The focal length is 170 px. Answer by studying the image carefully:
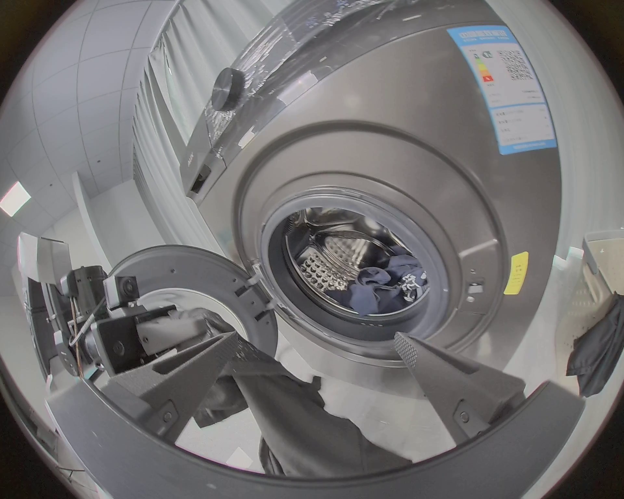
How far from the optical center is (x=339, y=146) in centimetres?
15.3

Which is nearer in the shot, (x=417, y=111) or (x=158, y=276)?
(x=417, y=111)

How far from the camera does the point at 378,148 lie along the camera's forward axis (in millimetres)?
136

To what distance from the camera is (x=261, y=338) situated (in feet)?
1.23

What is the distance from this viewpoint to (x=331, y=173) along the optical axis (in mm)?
178

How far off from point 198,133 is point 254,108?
6.57 inches

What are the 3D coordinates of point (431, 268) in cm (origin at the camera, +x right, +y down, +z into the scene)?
(13.3, 2.2, 16.6)

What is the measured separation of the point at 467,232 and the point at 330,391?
26.20 inches

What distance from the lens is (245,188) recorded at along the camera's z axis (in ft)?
0.84

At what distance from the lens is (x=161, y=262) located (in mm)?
262

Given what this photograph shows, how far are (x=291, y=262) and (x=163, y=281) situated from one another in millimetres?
287

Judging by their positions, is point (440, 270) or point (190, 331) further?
point (440, 270)

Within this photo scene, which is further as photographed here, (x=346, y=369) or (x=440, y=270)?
(x=346, y=369)

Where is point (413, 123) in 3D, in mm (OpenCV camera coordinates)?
(83, -103, 106)

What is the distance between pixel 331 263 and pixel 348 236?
12.8 cm

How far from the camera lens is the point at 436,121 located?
95mm

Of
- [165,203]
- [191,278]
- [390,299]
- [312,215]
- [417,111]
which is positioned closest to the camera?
[417,111]

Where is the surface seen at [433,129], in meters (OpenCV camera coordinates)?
(0.097, -0.096, 0.100)

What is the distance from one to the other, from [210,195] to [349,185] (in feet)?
0.96

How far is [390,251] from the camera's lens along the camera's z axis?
1.614ft

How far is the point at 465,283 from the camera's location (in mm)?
152

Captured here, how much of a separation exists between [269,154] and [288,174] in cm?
3.7

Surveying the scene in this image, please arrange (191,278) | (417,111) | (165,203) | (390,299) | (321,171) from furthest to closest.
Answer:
1. (165,203)
2. (390,299)
3. (191,278)
4. (321,171)
5. (417,111)
